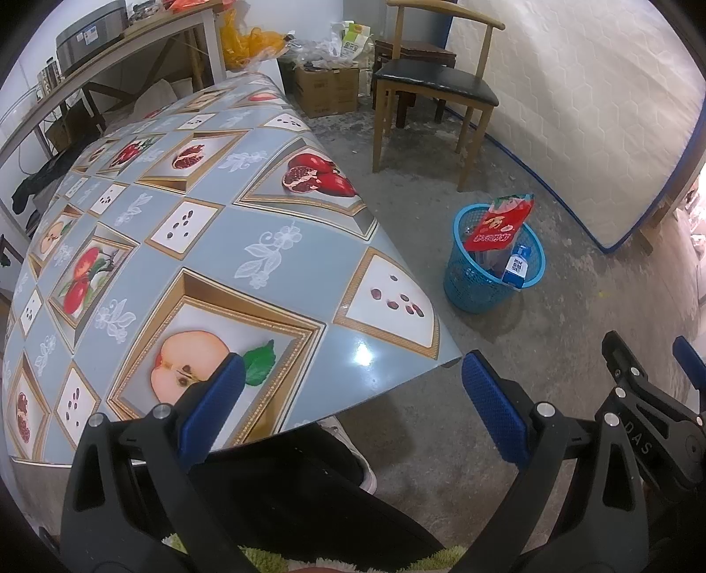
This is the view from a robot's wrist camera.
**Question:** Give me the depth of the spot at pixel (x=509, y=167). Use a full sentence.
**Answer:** The spot at pixel (x=509, y=167) lies at roughly 1119 mm from the camera.

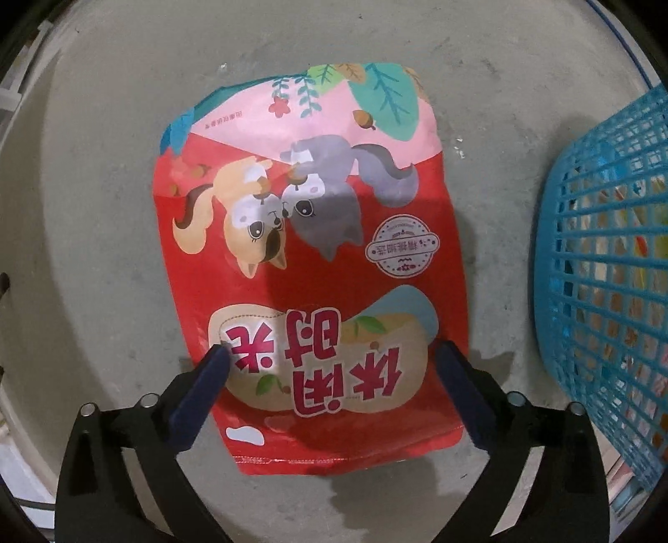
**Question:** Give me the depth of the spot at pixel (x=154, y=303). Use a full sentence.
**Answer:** The spot at pixel (x=154, y=303) lies at roughly 125 mm from the camera.

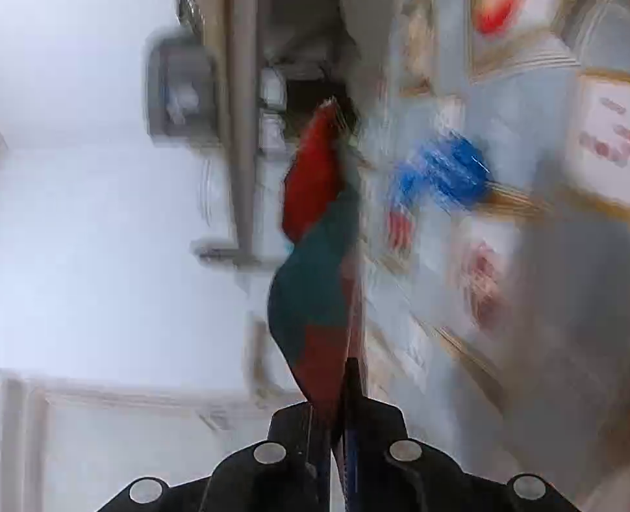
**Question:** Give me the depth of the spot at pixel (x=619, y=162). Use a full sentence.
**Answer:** The spot at pixel (x=619, y=162) lies at roughly 122 mm from the camera.

